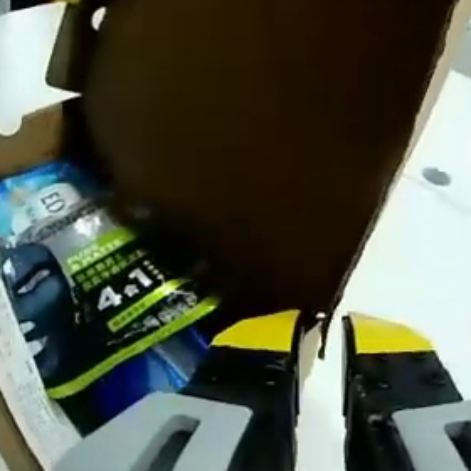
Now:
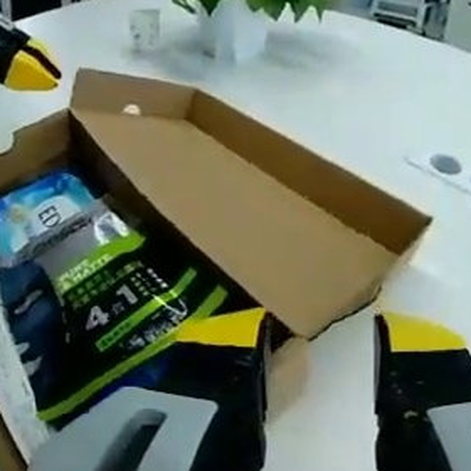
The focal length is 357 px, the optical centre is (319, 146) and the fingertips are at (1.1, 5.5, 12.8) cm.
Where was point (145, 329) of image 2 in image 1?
[160, 310]
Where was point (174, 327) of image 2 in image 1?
[190, 308]
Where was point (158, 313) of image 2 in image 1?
[173, 296]
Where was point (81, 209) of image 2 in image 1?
[87, 196]
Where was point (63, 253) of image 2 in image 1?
[70, 236]
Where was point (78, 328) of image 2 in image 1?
[89, 308]
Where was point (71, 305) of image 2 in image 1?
[81, 286]
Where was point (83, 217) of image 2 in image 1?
[89, 204]
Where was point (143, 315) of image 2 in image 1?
[157, 297]
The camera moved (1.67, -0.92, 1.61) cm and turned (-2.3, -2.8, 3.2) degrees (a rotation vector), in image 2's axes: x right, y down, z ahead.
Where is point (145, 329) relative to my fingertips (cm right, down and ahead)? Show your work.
Match in image 1: (160, 310)
Lens distortion: too large to triangulate
Estimated depth ≈ 13.9 cm
Right of the camera ≈ -8.3 cm
Down from the camera ≈ 8.7 cm
Offset = (right, down, depth) - fingertips = (-8.3, 8.7, 13.9) - (1.1, 5.5, 12.8) = (-9.4, 3.2, 1.1) cm
If I closed now, would that point be between the fingertips? no
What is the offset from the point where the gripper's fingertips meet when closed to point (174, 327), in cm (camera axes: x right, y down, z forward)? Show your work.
Match in image 1: (190, 308)
Lens distortion: too large to triangulate
Estimated depth ≈ 14.2 cm
Right of the camera ≈ -6.8 cm
Down from the camera ≈ 8.5 cm
Offset = (right, down, depth) - fingertips = (-6.8, 8.5, 14.2) - (1.1, 5.5, 12.8) = (-7.9, 3.0, 1.4) cm
If I closed now, would that point be between the fingertips? no
